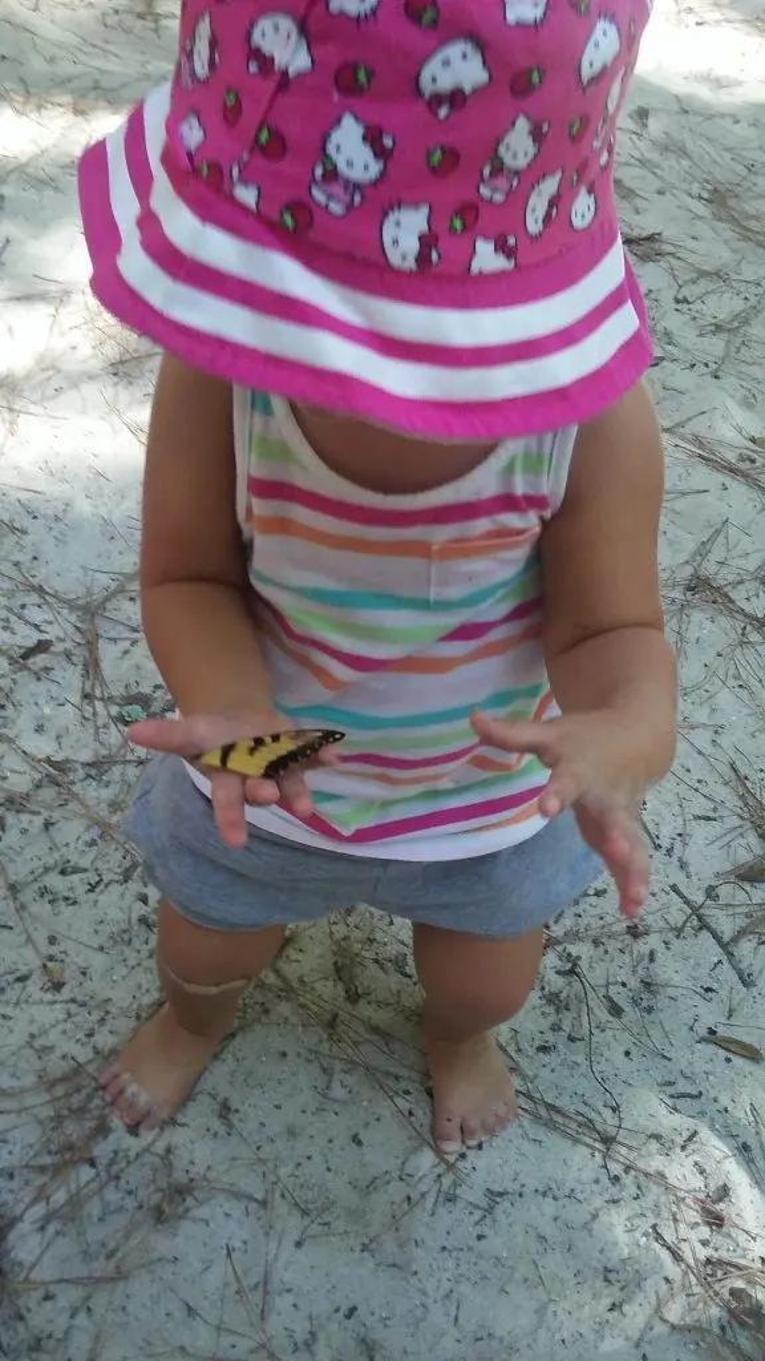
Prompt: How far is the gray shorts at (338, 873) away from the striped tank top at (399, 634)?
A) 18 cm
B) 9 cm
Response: A

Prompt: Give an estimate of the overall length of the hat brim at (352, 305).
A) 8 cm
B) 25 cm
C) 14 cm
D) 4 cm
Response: B

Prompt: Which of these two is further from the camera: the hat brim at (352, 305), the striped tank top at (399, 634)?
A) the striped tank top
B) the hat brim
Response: A

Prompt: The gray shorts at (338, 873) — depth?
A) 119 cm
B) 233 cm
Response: A

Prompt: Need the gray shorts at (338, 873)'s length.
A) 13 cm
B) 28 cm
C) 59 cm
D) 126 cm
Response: B

